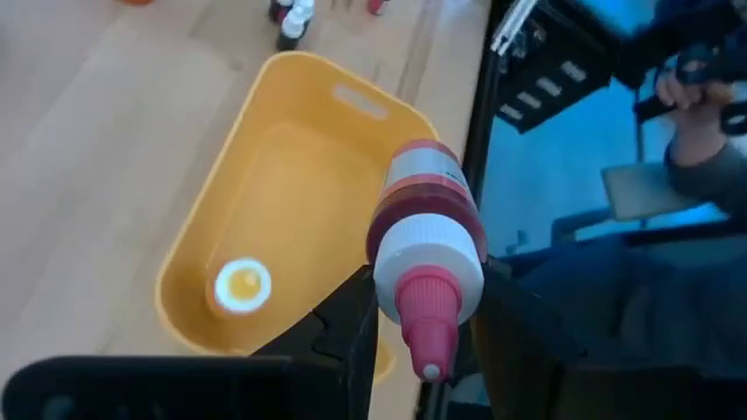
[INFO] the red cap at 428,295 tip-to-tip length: 0.026 metres
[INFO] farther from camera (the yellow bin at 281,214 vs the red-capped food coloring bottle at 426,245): the yellow bin
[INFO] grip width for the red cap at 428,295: 0.012 metres
